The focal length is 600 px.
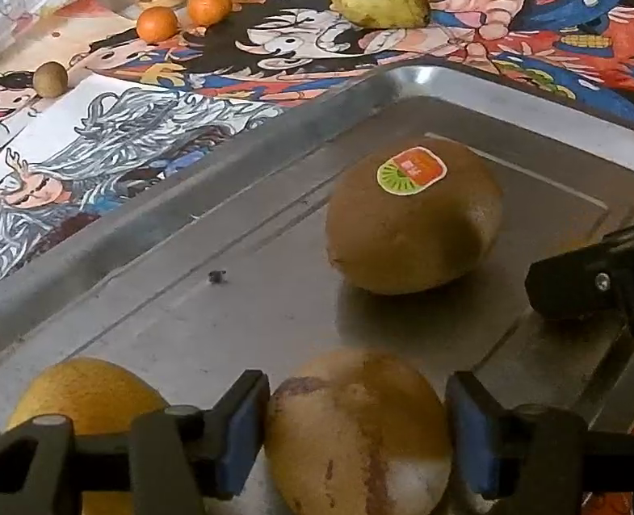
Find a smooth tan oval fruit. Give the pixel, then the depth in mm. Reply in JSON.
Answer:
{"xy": [358, 446], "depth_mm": 122}

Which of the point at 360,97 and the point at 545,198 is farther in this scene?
the point at 360,97

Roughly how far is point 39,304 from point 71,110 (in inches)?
7.09

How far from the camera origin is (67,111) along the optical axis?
0.355 meters

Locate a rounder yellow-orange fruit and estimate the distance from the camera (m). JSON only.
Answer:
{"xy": [86, 406], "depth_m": 0.132}

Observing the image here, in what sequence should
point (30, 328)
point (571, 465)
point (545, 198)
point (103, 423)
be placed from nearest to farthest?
point (571, 465)
point (103, 423)
point (30, 328)
point (545, 198)

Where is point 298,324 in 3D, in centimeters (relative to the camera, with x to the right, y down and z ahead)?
(-0.7, 2.4, 21.2)

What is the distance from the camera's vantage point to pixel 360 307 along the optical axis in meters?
0.215

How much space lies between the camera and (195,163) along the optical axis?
0.881ft

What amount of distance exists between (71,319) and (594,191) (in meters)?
0.227

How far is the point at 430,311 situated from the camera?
8.23 inches

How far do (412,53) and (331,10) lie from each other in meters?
0.121

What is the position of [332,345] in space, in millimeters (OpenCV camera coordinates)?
(5, 30, 203)

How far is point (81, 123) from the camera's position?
344 millimetres

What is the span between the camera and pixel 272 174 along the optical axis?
27.8cm

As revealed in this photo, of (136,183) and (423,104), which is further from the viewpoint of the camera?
(423,104)

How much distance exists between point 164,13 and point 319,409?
1.355 ft

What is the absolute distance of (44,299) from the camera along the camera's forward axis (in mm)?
222

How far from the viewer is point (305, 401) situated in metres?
0.130
